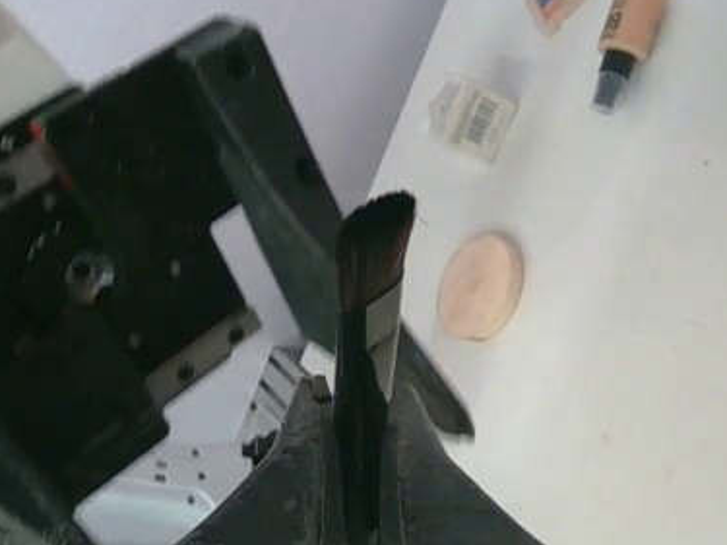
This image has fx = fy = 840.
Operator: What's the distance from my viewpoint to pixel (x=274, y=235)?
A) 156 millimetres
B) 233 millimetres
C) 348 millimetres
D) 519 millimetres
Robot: B
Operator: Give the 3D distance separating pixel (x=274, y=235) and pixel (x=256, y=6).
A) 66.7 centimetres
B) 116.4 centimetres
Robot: A
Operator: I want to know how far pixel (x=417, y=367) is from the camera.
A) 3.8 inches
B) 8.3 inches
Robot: B
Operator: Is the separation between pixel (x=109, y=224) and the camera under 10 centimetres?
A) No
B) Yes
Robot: A
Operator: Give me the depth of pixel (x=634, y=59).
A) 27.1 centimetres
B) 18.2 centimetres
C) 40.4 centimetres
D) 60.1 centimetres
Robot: D
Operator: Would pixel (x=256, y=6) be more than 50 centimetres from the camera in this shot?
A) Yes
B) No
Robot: A
